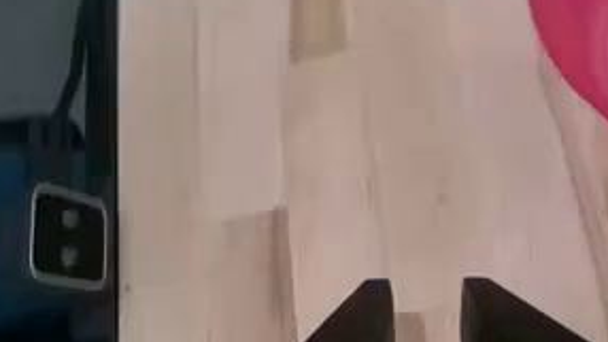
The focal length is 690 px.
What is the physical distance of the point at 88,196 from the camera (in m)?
0.346

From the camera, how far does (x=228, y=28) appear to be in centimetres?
36.7

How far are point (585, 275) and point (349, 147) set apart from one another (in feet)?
0.383

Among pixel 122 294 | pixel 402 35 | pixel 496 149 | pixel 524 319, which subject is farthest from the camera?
pixel 122 294

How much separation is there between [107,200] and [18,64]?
1.540 meters

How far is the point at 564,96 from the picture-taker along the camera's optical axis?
0.914ft

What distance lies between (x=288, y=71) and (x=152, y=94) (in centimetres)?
8.0

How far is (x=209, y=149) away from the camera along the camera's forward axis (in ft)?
1.147

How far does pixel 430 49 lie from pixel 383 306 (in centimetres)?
23.5

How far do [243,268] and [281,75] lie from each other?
95mm

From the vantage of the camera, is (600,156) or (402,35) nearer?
(600,156)

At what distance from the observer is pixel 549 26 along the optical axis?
175mm

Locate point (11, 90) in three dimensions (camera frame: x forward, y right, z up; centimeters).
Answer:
(173.6, -69.4, 19.2)

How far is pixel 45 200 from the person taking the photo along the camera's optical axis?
0.322 m

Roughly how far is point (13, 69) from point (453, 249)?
168.1 centimetres

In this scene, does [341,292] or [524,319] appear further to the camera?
[341,292]

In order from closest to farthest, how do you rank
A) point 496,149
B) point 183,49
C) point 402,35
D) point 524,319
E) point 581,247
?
point 524,319 → point 581,247 → point 496,149 → point 402,35 → point 183,49

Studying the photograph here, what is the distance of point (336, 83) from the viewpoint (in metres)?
0.328

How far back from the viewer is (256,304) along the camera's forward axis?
0.314 m

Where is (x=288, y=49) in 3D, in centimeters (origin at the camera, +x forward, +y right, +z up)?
(34.6, -0.7, 5.9)

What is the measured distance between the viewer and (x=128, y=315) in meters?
0.343

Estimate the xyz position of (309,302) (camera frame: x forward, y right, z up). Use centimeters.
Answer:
(30.3, 0.3, -5.8)
